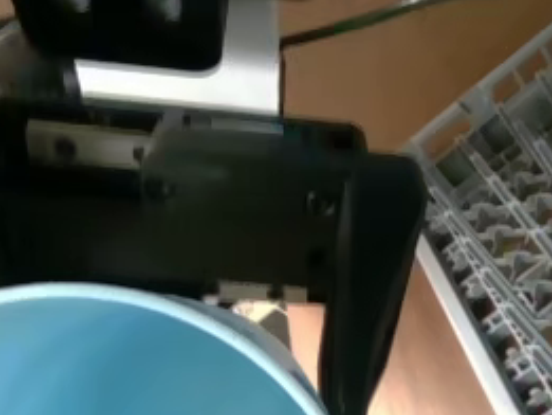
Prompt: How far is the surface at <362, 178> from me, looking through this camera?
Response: Close to 171 mm.

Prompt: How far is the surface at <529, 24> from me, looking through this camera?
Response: Close to 839 mm.

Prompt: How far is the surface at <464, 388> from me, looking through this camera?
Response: Close to 610 mm.

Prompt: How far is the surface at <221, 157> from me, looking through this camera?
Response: Close to 176 mm.

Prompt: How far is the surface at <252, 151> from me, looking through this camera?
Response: Close to 176 mm.

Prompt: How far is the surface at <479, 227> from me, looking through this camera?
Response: Close to 711 mm.

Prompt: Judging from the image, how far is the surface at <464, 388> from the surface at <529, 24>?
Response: Roughly 477 mm.

